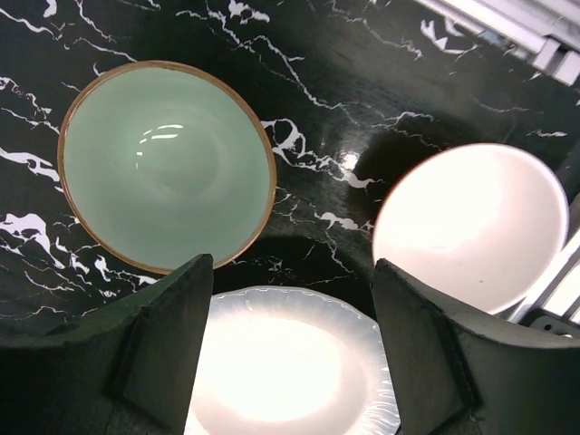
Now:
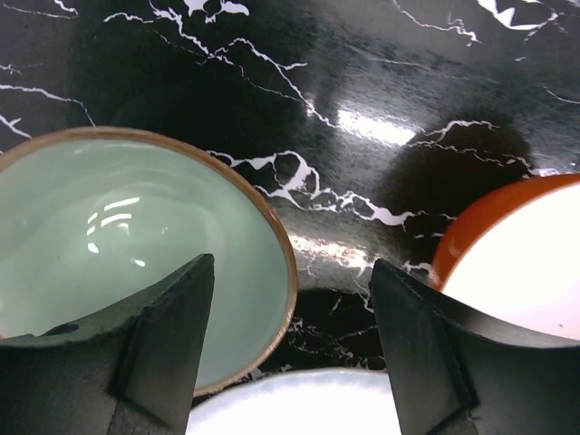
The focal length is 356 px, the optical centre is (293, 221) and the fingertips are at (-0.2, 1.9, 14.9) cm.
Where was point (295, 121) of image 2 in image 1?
[292, 98]
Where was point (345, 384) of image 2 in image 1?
[307, 306]
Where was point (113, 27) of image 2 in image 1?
[180, 19]
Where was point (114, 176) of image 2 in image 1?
[166, 107]
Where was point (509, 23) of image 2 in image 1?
[444, 47]
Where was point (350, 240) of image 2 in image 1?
[324, 195]
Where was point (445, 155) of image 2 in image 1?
[398, 137]
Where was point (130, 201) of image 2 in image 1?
[171, 132]
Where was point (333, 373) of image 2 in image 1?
[297, 292]
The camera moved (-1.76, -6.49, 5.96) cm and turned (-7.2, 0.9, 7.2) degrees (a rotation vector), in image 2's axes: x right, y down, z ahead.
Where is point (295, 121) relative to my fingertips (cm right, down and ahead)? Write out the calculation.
Match in image 1: (292, 98)
Lens distortion: small
With the camera's turn undone = (292, 98) rotated by (7.2, -0.9, -7.2) degrees = (267, 47)
Shift in y = 47 - 121 = -74 px
Pixels from centre = 47 - 221 = -174 px
Depth = (focal length × move down - pixels from centre × move ahead) / shift = (356 × (-6.49) - (-174) × 5.96) / (-74) = (-2310.44 - (-1037.04)) / (-74) = -1273.4 / (-74) = 17.2 cm
Right of the camera = (x - centre x) × depth / focal length = (295 - 293) × 17.2 / 356 = 0.1 cm
Down from the camera = (y - centre y) × depth / focal length = (121 - 221) × 17.2 / 356 = -4.8 cm
From the fingertips = (right, down, depth) - fingertips = (0.1, -4.8, 17.2) - (-0.2, 1.9, 14.9) = (0.3, -6.7, 2.3) cm
Between the fingers? no
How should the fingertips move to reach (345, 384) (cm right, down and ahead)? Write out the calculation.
Match in image 1: (307, 306)
Lens distortion: small
With the camera's turn undone = (307, 306) rotated by (7.2, -0.9, -7.2) degrees = (309, 258)
Shift in y = 258 - 384 = -126 px
Pixels from centre = 258 - 221 = 37 px
Depth = (focal length × move down - pixels from centre × move ahead) / shift = (356 × (-6.49) - 37 × 5.96) / (-126) = (-2310.44 - 220.52) / (-126) = -2530.96 / (-126) = 20.1 cm
Right of the camera = (x - centre x) × depth / focal length = (345 - 293) × 20.1 / 356 = 2.9 cm
Down from the camera = (y - centre y) × depth / focal length = (384 - 221) × 20.1 / 356 = 9.2 cm
From the fingertips = (right, down, depth) - fingertips = (2.9, 9.2, 20.1) - (-0.2, 1.9, 14.9) = (3.1, 7.3, 5.2) cm
Between the fingers? no
